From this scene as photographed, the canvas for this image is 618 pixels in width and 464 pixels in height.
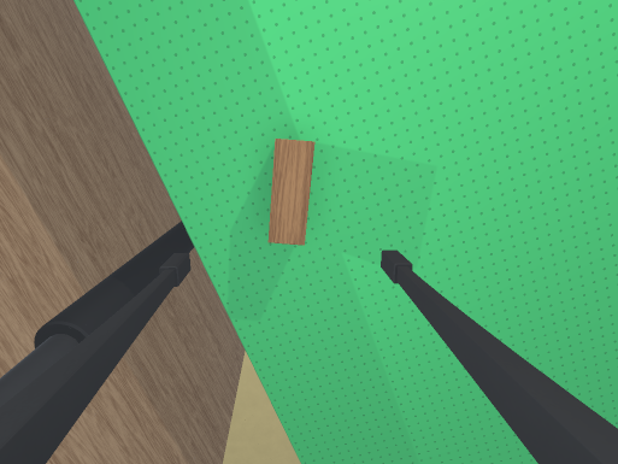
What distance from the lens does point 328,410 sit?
1.641 feet

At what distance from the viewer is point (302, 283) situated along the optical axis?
43.3 cm

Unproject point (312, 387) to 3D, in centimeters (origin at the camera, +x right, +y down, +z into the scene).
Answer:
(0.1, 24.1, 48.5)

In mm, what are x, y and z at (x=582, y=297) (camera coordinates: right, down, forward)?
(377, 89, 469)

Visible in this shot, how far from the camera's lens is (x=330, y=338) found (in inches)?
18.17

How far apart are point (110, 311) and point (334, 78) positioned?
0.483 m

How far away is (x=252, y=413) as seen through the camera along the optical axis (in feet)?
5.529

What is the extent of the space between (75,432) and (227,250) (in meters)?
0.455

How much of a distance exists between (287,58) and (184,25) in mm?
123

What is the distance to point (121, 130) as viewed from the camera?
3.234 feet

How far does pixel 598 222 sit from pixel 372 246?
0.962 feet

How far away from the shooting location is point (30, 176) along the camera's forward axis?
0.577 meters

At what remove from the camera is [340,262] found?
0.427 meters

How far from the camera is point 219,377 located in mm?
1092

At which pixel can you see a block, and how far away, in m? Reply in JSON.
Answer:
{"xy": [290, 191], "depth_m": 0.331}
